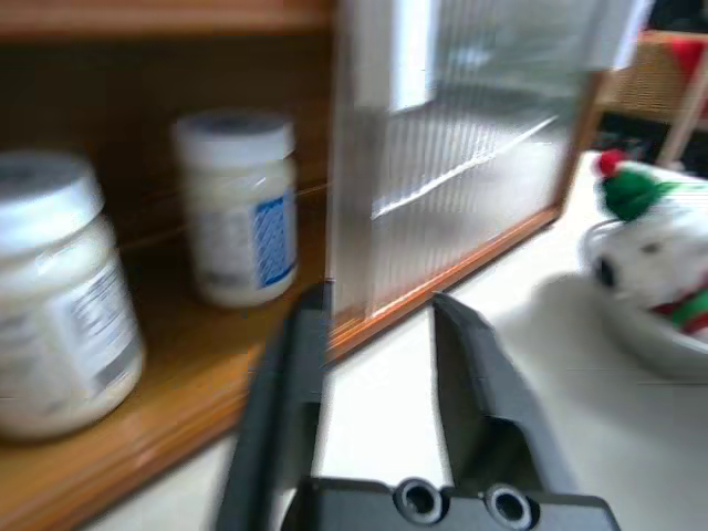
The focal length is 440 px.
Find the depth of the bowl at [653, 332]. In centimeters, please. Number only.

21.0

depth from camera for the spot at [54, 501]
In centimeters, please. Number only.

13.5

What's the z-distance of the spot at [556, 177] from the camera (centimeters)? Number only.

31.8

